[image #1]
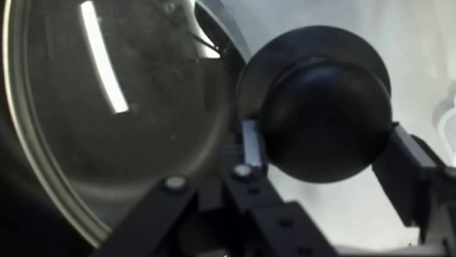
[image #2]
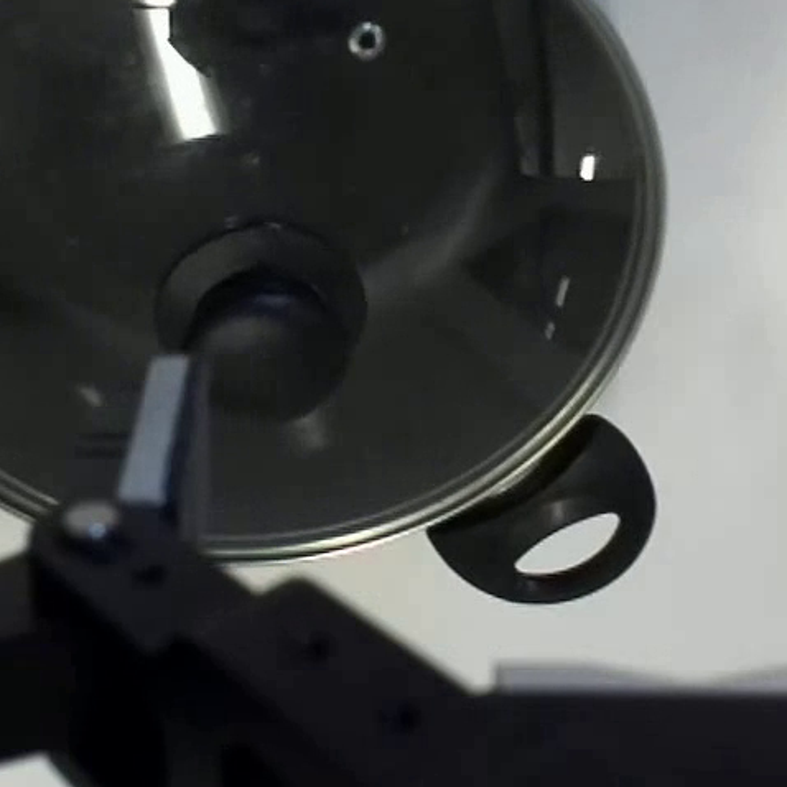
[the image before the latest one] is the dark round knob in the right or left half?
Right
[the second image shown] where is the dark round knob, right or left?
Left
